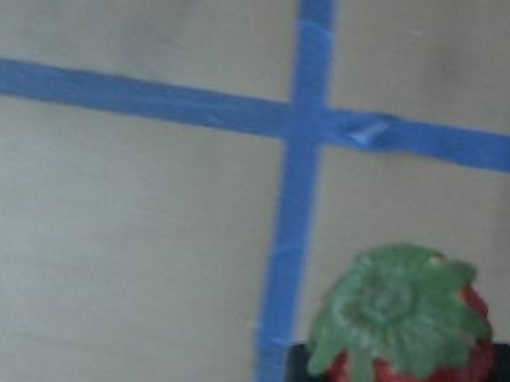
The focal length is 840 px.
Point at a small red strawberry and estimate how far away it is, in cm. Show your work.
Pixel: (400, 332)
Edges: (313, 326), (493, 364)
Size in pixels = √((493 - 313)² + (364 - 326)²) = 184 px
Actual size ≈ 3.1 cm
Depth = focal length × actual size / size in pixels = 840 × 3.1 / 184 = 14.2 cm
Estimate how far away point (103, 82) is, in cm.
22.7
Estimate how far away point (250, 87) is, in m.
0.225
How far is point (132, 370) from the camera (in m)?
0.233
